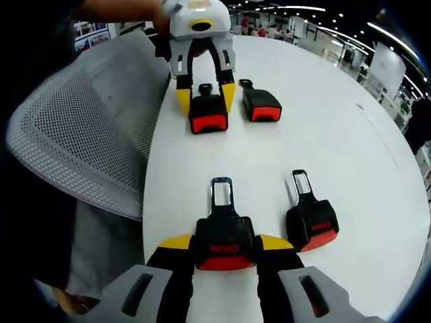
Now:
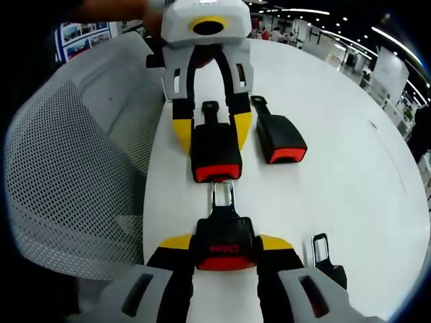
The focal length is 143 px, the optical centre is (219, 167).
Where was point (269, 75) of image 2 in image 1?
[259, 64]
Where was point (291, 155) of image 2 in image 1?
[269, 113]
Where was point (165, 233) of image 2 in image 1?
[165, 171]
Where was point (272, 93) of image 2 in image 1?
[259, 77]
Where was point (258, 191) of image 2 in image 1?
[242, 139]
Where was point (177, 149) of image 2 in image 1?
[179, 113]
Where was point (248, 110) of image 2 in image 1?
[232, 82]
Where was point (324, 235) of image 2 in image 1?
[303, 171]
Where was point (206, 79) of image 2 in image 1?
[202, 70]
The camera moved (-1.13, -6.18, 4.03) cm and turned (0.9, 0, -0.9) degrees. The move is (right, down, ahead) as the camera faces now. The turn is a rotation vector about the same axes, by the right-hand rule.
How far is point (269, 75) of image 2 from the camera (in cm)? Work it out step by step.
Same point in image 1: (259, 64)
Lens distortion: too large to triangulate
Estimated depth ≈ 33.8 cm
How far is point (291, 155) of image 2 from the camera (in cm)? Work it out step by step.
Same point in image 1: (269, 113)
Lens distortion: too large to triangulate
Estimated depth ≈ 15.8 cm
